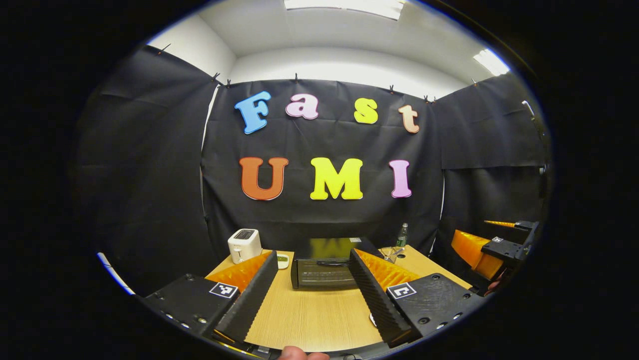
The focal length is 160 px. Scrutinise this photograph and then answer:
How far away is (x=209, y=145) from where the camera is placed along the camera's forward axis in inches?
30.69

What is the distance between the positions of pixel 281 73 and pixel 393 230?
1.528 metres

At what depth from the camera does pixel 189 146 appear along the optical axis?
25.89 inches

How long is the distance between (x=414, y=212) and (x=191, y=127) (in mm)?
1551

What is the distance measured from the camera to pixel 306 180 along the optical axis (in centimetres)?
94.1

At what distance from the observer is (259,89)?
88.2cm

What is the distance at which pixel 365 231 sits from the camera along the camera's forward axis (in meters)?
0.938

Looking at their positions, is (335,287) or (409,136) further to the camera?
(409,136)

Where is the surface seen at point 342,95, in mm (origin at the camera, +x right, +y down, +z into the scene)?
(169, -703, 959)

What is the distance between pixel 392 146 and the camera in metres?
0.964

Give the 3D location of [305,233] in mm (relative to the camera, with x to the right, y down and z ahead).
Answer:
(-78, 338, 908)

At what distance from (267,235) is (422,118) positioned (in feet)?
4.800

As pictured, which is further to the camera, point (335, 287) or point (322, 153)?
point (322, 153)

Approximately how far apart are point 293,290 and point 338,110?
114.0cm

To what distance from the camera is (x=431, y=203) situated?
36.99 inches

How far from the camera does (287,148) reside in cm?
93.0

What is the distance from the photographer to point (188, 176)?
66.9 cm

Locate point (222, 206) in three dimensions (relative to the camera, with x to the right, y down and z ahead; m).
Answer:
(-0.576, 0.153, 0.828)

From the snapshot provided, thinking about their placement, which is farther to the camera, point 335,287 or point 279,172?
point 279,172

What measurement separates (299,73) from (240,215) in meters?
1.216

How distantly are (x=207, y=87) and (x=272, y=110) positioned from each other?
537 mm
